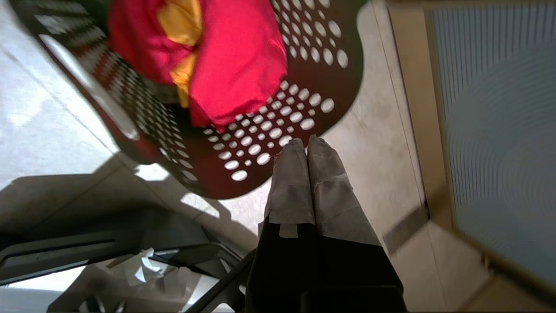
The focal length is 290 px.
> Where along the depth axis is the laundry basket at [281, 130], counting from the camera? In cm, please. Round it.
About 43 cm.
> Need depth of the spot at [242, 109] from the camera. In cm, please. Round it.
About 47 cm.
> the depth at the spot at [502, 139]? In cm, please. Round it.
About 64 cm.
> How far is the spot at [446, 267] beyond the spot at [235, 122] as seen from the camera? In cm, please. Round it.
About 78 cm.
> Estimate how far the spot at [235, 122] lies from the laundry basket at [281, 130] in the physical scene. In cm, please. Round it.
About 9 cm.
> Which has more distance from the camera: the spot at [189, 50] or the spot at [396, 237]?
The spot at [396, 237].
